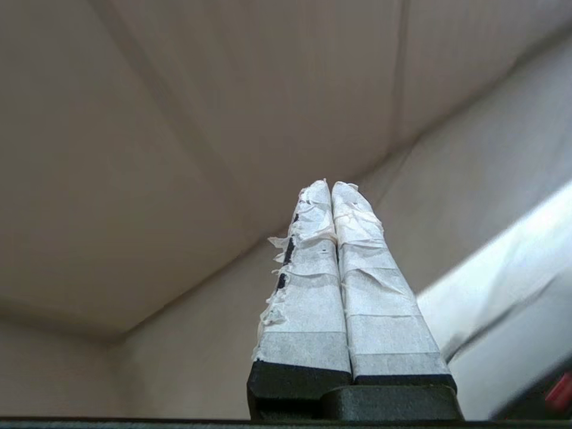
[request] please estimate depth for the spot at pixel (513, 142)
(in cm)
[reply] 102.4 cm
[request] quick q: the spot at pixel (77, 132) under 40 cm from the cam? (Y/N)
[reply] N
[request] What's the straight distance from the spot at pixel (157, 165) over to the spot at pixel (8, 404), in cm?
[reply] 43.1 cm
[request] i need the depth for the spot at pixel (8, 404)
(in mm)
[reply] 594 mm
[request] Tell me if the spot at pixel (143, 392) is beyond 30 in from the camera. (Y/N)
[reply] Y
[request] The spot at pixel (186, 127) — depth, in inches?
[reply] 23.5 in
